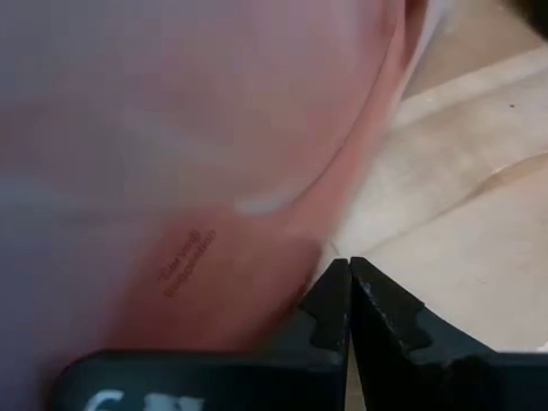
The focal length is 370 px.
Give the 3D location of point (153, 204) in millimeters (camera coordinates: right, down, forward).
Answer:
(-39, 0, 125)

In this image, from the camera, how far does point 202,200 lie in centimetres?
12.5

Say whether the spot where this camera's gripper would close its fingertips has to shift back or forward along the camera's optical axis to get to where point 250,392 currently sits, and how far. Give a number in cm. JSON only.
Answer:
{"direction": "back", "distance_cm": 7.2}

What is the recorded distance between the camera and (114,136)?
0.131 meters

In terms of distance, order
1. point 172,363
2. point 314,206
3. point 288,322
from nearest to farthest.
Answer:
point 172,363, point 288,322, point 314,206

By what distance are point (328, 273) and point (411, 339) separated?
0.035 meters

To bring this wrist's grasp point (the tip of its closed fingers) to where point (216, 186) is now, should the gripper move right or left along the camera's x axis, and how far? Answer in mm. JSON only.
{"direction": "left", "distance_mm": 40}

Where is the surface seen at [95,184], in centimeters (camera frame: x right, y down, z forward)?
(-5.8, -0.7, 12.6)

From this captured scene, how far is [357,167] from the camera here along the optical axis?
0.418 ft

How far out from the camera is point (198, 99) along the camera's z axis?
137mm

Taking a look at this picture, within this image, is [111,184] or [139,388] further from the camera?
[111,184]

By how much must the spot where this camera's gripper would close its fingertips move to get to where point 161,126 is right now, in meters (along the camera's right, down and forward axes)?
(-0.060, -0.048, 0.025)

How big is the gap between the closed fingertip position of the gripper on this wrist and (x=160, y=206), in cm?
6.3

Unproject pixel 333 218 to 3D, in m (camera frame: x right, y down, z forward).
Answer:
(0.020, 0.004, 0.120)

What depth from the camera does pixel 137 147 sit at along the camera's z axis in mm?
130

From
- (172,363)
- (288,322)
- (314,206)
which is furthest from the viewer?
(314,206)

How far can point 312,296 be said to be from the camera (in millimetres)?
79

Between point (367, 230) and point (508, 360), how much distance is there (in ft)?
0.279

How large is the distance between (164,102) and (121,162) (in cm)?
2.6

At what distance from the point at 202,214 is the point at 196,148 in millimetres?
24

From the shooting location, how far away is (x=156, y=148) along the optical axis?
131 mm

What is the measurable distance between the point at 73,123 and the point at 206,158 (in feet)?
0.148

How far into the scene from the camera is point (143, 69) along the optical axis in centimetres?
13.6

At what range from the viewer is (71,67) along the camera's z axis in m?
0.134

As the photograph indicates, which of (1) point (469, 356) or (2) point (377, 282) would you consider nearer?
(1) point (469, 356)

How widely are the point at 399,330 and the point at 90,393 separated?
0.153 feet

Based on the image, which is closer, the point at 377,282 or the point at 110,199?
the point at 377,282
